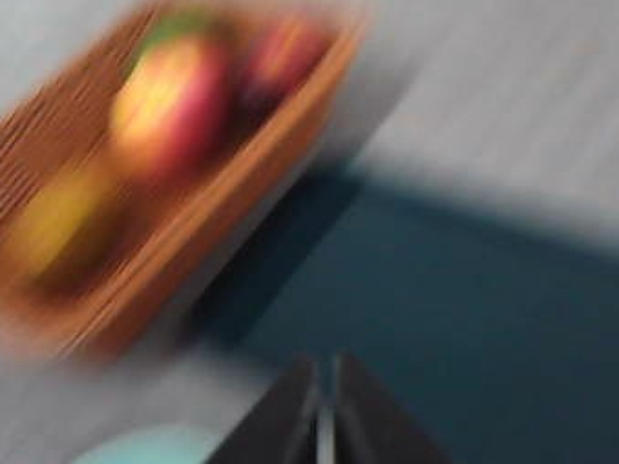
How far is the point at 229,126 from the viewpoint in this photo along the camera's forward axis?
558mm

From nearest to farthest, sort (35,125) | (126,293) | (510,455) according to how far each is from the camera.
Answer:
(510,455) → (126,293) → (35,125)

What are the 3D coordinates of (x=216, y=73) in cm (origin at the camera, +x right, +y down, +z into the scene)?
(-6.1, -10.3, 53.4)

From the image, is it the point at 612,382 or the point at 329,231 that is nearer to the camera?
the point at 612,382

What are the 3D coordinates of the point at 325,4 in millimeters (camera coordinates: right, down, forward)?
(14, -196, 697)

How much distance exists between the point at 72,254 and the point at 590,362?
0.975 ft

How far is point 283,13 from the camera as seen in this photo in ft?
1.902

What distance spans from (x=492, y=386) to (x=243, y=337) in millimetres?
140

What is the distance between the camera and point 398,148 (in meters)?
0.558

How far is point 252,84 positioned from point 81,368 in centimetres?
20.4

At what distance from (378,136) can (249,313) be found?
167 millimetres

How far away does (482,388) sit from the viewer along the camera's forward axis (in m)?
0.417

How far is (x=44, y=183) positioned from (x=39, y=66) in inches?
7.19

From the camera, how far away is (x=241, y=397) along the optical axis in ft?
1.468

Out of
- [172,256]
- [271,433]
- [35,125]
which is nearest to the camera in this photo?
[271,433]

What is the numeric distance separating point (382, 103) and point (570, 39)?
15.0cm

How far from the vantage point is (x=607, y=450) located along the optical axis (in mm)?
382

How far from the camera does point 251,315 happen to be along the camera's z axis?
0.481m

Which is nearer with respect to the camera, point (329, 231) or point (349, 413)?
point (349, 413)

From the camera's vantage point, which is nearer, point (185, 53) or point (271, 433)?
point (271, 433)

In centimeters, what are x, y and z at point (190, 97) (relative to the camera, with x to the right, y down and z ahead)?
(-7.5, -8.5, 51.8)

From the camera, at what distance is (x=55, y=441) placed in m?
0.451

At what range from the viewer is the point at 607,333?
424 millimetres
